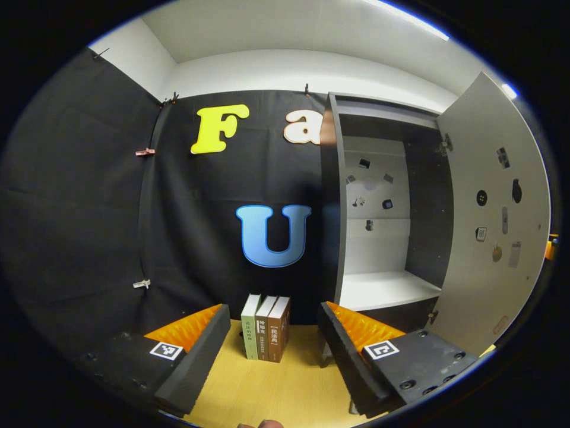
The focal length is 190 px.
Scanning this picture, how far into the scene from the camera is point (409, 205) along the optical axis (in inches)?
26.35

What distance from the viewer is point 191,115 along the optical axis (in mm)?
794

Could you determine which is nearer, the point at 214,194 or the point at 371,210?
the point at 371,210

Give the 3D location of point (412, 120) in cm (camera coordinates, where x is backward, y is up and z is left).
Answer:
(-42.8, 33.1, -40.9)

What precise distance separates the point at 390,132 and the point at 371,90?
2.035 feet

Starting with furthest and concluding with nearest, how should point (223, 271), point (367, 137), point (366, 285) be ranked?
1. point (223, 271)
2. point (367, 137)
3. point (366, 285)

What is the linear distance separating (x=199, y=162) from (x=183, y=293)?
2.318ft

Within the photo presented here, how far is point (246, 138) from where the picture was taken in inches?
32.54

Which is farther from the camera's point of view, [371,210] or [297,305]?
[297,305]

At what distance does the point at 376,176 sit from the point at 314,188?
0.27m

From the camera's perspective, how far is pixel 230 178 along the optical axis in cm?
80.7

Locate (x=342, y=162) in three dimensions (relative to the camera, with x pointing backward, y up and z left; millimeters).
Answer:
(-407, 133, -134)

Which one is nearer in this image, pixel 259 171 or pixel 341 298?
pixel 341 298

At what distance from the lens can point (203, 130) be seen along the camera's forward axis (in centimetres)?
79.7

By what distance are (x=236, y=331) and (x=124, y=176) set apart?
903 mm

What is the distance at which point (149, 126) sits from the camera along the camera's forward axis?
0.69 metres

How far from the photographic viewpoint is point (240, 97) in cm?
83.4

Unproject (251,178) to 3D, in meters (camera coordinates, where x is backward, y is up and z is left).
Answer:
(-0.821, 0.179, 0.148)

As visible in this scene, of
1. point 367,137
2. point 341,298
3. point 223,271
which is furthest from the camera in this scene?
point 223,271

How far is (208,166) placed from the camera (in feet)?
2.60

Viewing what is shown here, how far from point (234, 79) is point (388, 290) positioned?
138.3 cm

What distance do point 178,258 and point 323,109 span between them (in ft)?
3.60

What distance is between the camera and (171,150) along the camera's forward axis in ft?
2.48
